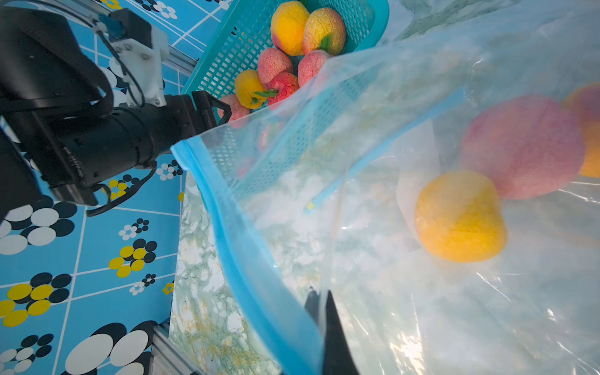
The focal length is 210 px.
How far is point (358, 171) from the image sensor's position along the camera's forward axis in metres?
0.314

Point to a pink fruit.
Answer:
[522, 146]

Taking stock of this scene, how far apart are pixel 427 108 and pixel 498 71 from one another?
0.259 ft

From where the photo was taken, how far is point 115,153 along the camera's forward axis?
203 mm

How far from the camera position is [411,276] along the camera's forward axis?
0.879 feet

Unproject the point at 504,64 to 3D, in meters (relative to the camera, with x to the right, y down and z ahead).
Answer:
(0.222, -0.128, 0.241)

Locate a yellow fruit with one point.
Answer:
[459,217]

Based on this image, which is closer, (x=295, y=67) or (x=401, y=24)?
(x=401, y=24)

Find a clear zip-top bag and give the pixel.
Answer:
(422,308)

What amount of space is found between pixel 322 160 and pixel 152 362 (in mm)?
710

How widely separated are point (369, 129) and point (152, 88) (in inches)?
10.96

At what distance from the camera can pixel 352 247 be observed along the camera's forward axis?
0.308m

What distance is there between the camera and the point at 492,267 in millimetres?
224

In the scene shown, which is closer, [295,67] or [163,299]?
[295,67]

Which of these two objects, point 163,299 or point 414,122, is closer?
point 414,122

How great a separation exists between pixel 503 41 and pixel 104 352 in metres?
0.943

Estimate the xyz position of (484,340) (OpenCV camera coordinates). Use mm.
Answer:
(181, 155, 221)

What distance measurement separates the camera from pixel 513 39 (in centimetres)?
23.6

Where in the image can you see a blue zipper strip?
(246, 253)

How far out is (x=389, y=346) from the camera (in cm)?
27.0

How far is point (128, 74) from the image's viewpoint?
0.229 meters
